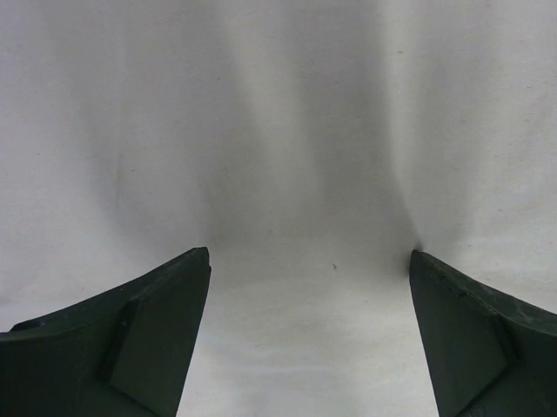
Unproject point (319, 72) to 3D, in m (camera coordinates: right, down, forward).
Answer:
(0.013, -0.043, 0.118)

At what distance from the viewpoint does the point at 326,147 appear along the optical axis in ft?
0.426

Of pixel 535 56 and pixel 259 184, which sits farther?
pixel 259 184

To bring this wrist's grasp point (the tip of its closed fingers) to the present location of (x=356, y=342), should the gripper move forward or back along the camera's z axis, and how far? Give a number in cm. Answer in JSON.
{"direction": "forward", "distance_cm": 2.3}

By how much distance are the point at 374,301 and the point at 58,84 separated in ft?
0.480

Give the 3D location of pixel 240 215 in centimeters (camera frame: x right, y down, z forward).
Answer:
(-1.4, 0.3, 15.1)

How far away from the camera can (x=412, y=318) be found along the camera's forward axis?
6.20 inches

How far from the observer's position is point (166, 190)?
0.153 meters

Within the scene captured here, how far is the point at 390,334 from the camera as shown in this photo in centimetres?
16.5

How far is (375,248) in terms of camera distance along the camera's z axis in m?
0.145

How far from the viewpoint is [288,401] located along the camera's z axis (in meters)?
0.203

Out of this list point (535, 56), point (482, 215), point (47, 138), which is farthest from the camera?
point (47, 138)

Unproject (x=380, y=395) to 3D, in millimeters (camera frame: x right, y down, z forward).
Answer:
(52, 96, 186)

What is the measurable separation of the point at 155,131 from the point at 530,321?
0.422 ft

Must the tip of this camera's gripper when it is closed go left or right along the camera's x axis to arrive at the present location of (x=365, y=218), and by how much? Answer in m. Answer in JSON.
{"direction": "right", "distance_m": 0.021}

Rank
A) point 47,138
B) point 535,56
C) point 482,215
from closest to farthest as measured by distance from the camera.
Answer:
point 535,56
point 482,215
point 47,138

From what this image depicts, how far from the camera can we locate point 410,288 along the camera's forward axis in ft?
0.495

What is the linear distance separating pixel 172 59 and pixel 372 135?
71 mm

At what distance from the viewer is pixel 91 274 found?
0.605 ft

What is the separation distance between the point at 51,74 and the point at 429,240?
0.488ft

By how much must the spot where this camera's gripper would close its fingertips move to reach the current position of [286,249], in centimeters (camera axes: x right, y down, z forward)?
(-0.8, -0.2, 0.6)

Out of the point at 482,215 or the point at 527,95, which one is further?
the point at 482,215

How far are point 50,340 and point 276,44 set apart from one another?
0.318 ft

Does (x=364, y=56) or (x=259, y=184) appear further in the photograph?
(x=259, y=184)

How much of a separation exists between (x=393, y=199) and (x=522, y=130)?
0.047 m

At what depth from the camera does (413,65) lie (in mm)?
111

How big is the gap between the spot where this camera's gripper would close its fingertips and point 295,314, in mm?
37
